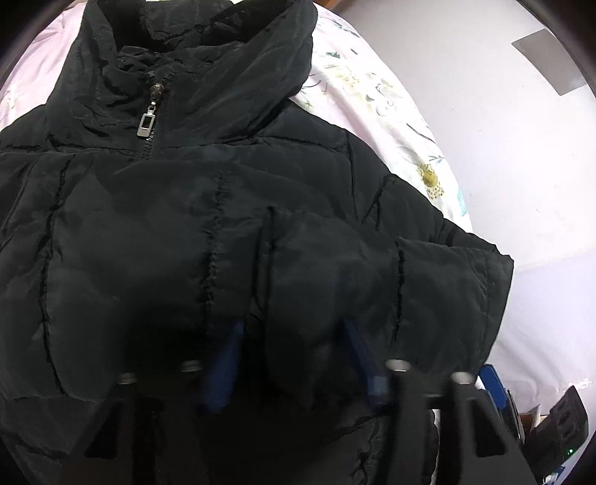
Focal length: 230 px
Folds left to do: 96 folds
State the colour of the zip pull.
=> The zip pull is silver.
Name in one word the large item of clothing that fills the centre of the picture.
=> Jacket
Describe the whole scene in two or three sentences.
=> A black quilted jacket with a high collar and a front zip is laid out over a pale fabric with a floral print. Dark gripper fingers with blue parts reach in from the bottom edge, looking blurred. A plain whitish surface fills the right side, with some dark items near the lower right corner.
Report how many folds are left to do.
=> 96 folds left
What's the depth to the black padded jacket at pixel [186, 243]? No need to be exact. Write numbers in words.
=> one hundred six millimetres
